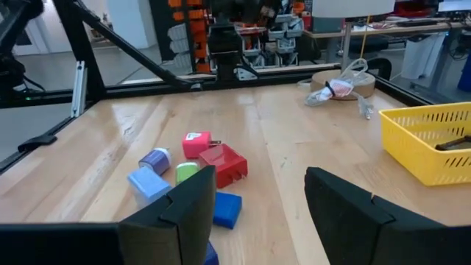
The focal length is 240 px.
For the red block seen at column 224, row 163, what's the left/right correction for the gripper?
left 1.0 inches
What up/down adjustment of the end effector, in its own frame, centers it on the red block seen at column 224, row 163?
down 3.5 inches
